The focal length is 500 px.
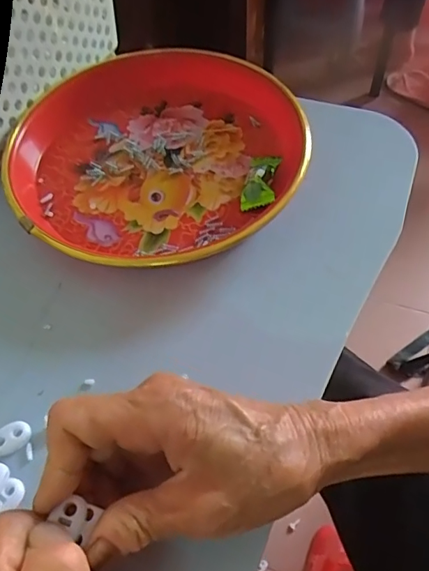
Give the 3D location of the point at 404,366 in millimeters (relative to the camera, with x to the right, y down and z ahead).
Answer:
(390, 166, 1020)

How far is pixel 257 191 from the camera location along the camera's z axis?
0.347m

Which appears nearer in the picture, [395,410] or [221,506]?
[221,506]

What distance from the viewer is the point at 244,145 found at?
1.270 feet

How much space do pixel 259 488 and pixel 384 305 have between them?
1.013 m

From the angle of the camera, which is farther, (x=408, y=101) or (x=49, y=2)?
(x=408, y=101)

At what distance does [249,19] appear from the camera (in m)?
1.844

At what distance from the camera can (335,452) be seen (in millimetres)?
217

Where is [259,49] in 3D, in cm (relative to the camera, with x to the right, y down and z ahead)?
(16.3, -84.9, 180.4)

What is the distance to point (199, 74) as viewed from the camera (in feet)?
1.355

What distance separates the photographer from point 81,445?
0.663ft

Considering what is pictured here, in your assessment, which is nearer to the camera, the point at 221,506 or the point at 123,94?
the point at 221,506

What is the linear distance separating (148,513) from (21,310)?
6.72 inches

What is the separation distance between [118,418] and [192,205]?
195 millimetres

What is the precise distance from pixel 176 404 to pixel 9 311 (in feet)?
0.547

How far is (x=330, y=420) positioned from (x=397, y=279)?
1058 mm

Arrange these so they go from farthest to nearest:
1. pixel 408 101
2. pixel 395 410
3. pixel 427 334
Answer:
pixel 408 101 → pixel 427 334 → pixel 395 410

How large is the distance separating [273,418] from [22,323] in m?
0.179

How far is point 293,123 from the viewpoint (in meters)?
0.372

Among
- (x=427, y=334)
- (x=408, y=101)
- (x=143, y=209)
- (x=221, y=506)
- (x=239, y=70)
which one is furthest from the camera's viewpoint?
(x=408, y=101)

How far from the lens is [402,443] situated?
23.5 centimetres

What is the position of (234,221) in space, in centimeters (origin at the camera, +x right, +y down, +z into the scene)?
(1.4, -4.5, 34.8)

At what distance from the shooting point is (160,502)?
202mm
